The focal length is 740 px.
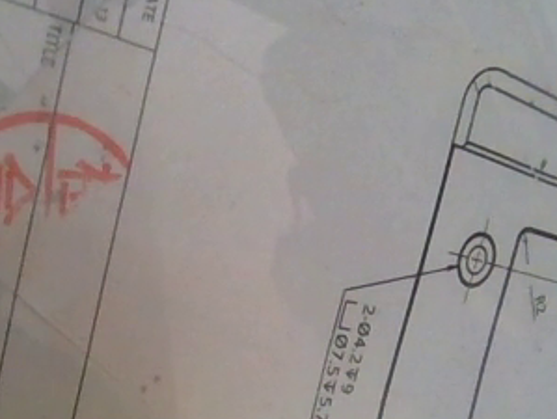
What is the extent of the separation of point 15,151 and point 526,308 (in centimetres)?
8.7

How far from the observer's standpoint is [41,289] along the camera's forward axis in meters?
0.077

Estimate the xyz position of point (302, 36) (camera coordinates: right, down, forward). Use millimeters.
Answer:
(3, -21, 94)

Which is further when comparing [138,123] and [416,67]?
[416,67]

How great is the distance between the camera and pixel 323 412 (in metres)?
0.102

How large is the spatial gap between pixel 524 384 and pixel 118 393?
0.074 m

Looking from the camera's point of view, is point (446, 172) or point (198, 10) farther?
point (446, 172)

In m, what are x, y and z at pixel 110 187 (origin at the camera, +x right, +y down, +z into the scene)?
(-0.019, -0.003, 0.081)

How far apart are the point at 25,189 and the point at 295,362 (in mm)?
44

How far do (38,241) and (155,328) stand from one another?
0.71 inches

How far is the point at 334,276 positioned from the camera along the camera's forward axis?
10.1cm

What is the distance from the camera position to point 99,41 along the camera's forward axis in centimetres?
7.9

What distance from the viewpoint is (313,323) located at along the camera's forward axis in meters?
0.100

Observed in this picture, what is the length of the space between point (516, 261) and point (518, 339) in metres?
0.013

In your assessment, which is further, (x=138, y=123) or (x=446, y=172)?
(x=446, y=172)

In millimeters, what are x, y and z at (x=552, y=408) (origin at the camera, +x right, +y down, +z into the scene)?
(47, 35, 132)

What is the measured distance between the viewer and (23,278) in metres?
0.076

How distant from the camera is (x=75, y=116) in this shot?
7.8 cm

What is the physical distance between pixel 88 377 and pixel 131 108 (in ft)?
0.101

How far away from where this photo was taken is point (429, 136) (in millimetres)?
108

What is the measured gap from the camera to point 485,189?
116 millimetres
